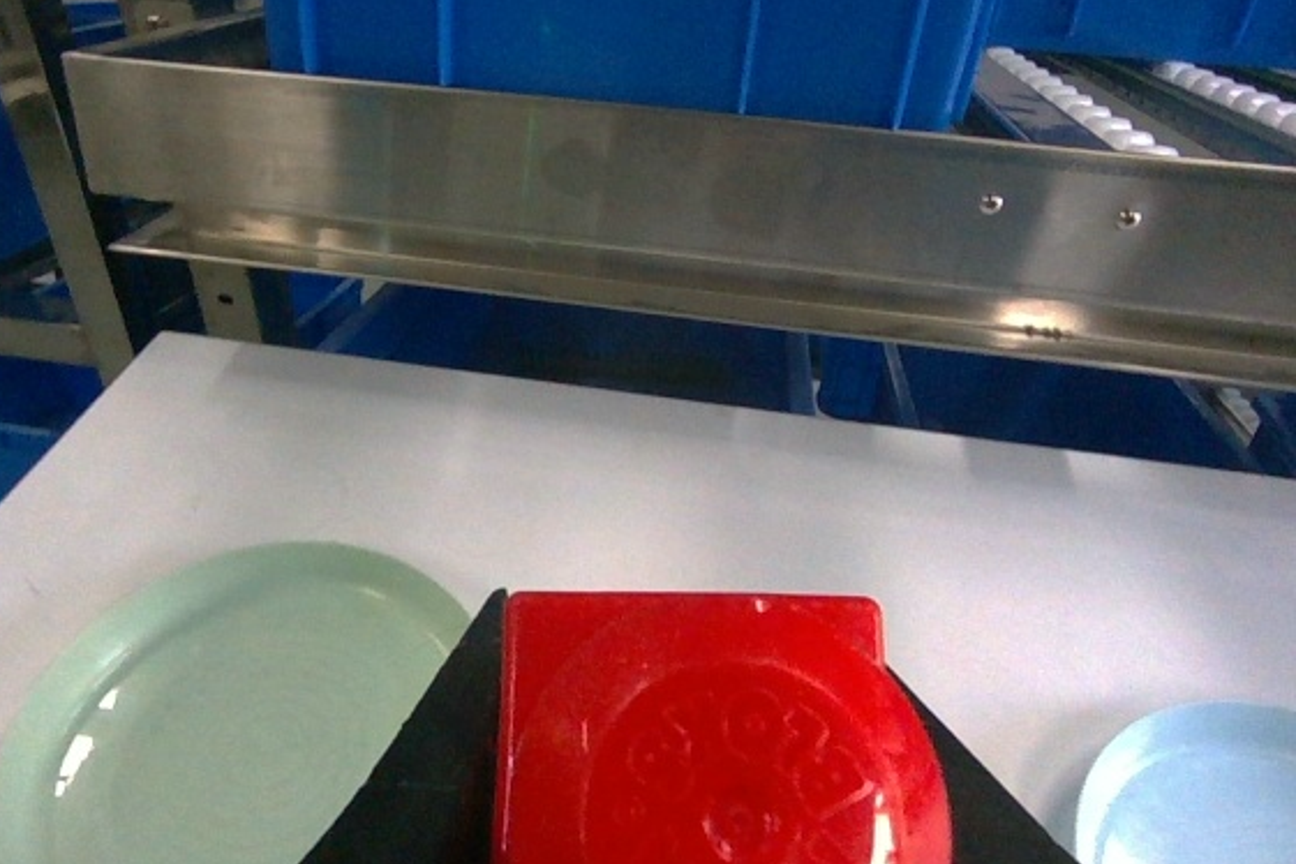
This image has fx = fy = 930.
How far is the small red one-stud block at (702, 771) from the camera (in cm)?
6.7
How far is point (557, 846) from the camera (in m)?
0.063
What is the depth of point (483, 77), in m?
0.421
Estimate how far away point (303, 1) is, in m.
0.412
